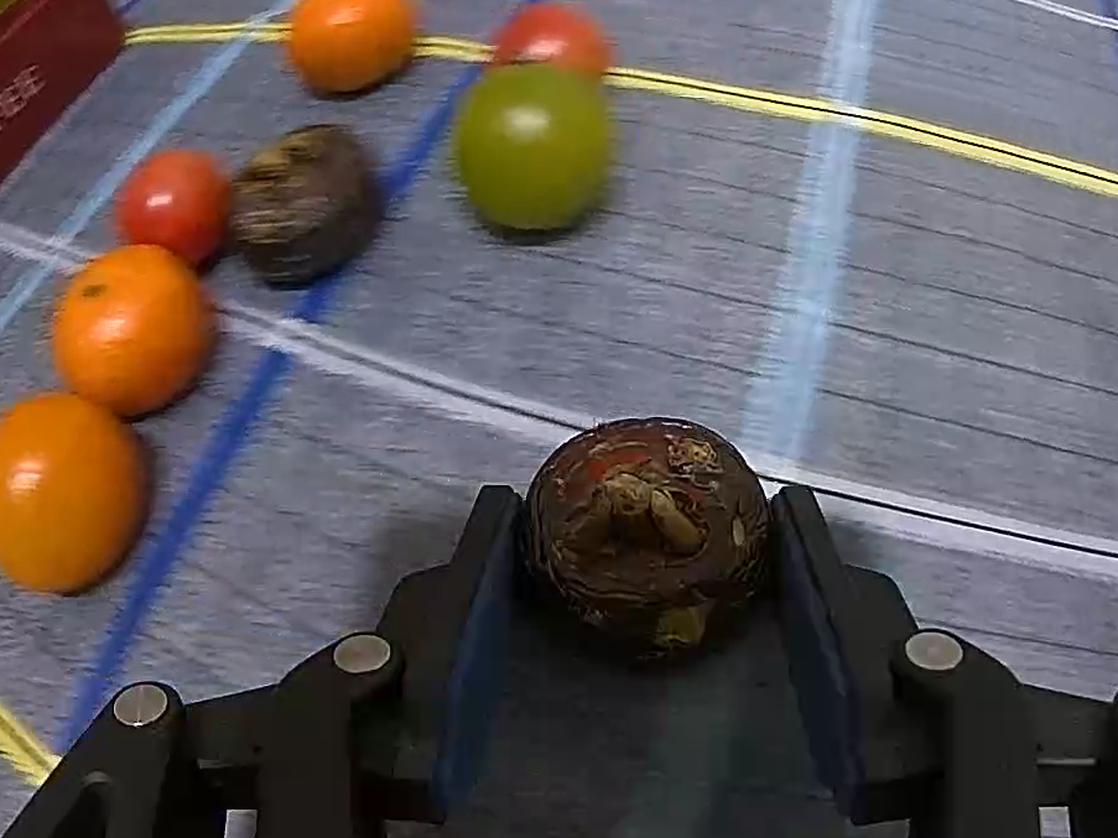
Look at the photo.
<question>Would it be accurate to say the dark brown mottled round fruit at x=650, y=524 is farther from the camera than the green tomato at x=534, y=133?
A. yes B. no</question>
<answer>B</answer>
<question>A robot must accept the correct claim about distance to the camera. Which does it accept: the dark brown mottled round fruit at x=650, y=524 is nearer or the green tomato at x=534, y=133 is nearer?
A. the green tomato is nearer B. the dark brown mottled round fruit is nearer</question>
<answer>B</answer>
